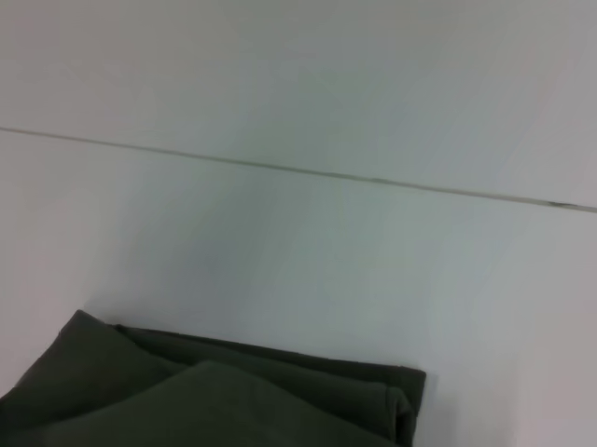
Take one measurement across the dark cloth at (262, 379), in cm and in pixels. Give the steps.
True size ~ 25.5 cm
Edges: (21, 379), (423, 379)
Size in pixels = 423 - 21 = 402 px
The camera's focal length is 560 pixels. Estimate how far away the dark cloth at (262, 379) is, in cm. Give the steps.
Depth = focal length * true size / size in pixels = 560 * 25.5 / 402 = 35.5 cm
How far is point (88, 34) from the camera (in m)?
0.630
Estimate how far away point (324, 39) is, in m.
0.514
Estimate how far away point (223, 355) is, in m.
0.345
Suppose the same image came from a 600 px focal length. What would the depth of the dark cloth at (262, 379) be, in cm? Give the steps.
Depth = focal length * true size / size in pixels = 600 * 25.5 / 402 = 38.1 cm
